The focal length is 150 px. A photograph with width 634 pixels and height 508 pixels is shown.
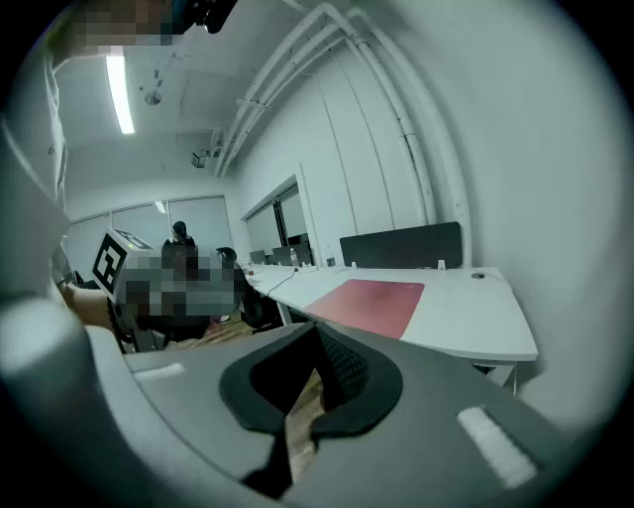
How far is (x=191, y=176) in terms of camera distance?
2.363 m

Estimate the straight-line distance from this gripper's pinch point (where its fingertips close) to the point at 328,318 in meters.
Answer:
0.496

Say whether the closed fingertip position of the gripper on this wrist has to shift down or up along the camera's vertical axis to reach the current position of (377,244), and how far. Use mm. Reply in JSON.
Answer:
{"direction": "up", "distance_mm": 91}

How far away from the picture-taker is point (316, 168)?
1.303m

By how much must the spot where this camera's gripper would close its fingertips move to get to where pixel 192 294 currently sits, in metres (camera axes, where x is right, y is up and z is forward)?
(-0.128, 0.006, 0.024)

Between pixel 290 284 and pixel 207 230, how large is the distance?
2.641 m

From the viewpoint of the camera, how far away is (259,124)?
183.5 cm

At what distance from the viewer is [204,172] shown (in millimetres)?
2531

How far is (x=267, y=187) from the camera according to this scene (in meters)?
1.957

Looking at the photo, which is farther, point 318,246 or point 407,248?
point 318,246

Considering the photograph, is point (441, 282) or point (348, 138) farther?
point (348, 138)

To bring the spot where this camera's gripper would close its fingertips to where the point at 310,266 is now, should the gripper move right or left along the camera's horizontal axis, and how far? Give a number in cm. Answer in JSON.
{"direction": "left", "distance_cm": 7.0}

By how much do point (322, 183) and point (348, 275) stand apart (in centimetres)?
84.9

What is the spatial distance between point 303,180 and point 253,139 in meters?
1.578

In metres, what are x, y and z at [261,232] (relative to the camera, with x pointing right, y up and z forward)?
(-1.082, 0.334, 2.721)

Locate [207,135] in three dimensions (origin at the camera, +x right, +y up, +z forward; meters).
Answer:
(-2.296, 2.381, 2.228)

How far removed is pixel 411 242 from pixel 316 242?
0.909m

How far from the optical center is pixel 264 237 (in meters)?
2.677

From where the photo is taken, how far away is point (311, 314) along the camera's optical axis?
2.039 feet

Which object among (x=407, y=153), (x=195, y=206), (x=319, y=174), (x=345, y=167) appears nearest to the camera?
(x=407, y=153)

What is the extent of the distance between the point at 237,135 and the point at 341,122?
183.2cm

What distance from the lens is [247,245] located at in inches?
124.61

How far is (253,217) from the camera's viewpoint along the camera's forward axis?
284.7 cm

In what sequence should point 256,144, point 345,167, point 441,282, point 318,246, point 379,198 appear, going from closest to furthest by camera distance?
point 441,282 → point 379,198 → point 345,167 → point 318,246 → point 256,144

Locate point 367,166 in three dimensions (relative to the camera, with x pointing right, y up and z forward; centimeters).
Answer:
(35.3, 60.9, 97.7)

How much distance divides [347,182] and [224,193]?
2922 millimetres
